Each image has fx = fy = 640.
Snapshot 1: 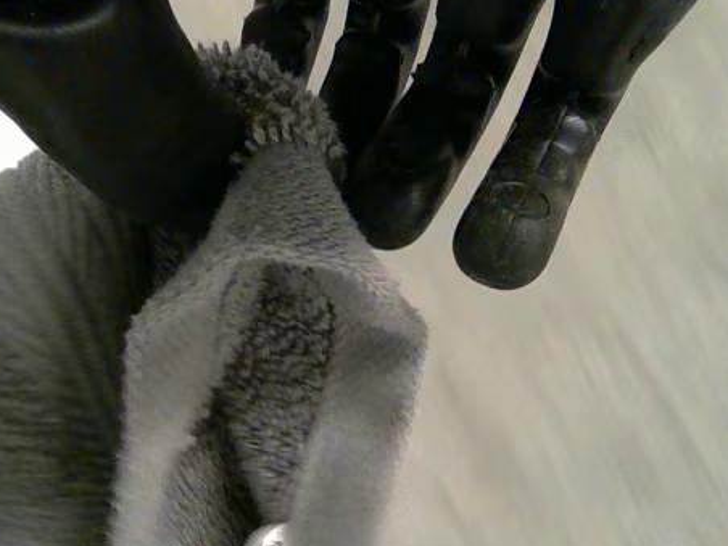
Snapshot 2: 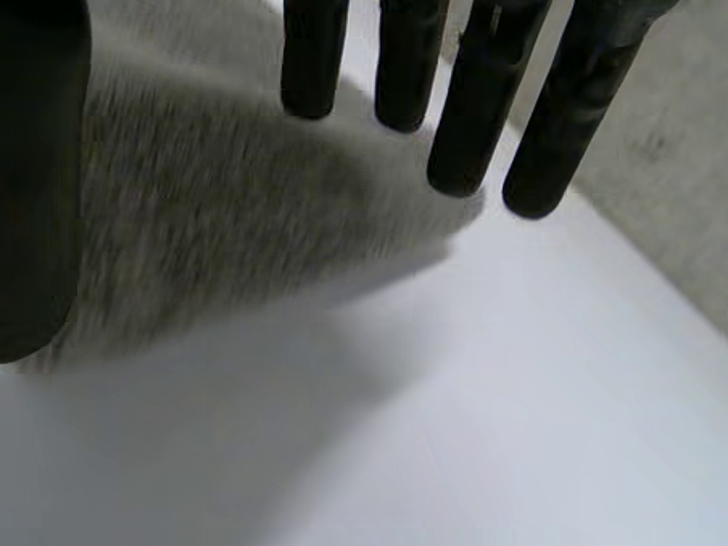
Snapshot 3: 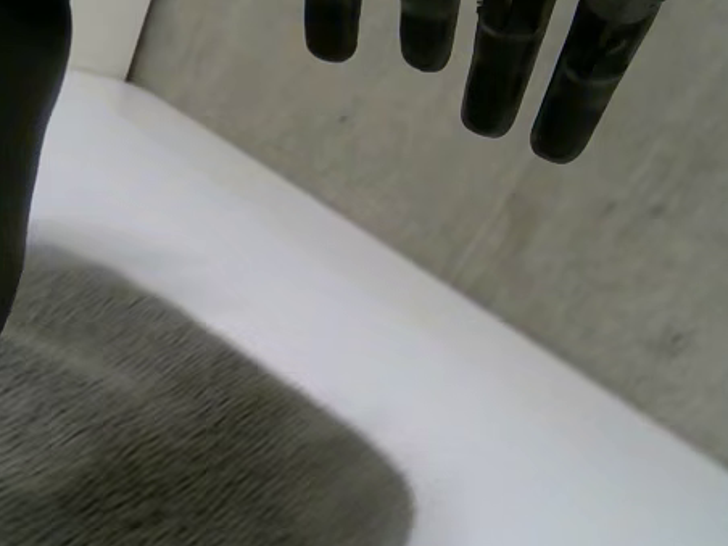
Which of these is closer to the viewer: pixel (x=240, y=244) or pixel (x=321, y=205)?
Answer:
Pixel (x=240, y=244)
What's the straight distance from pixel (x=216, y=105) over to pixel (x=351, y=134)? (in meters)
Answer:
0.216m
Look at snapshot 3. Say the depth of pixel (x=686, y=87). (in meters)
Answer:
0.589m
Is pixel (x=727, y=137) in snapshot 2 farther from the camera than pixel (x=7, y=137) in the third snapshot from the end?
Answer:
Yes
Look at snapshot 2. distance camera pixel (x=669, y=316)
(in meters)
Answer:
0.534m
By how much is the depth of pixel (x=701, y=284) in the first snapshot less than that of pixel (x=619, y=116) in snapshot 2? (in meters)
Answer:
0.087m
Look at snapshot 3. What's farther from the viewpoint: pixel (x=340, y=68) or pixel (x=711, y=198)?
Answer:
Pixel (x=340, y=68)
